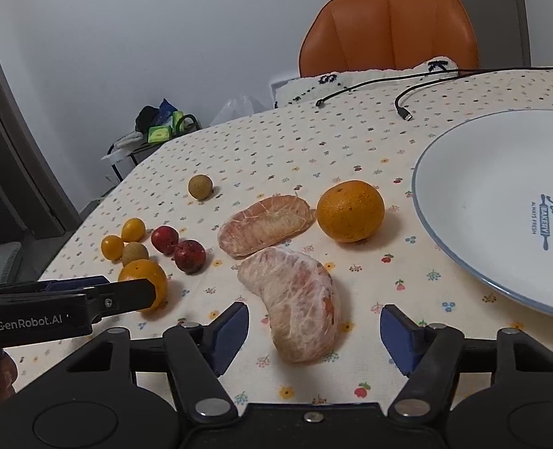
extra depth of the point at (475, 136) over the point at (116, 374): 15.1 cm.
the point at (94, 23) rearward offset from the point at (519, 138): 143.5 cm.
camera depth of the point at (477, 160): 21.2 cm.
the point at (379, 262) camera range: 20.1 cm.
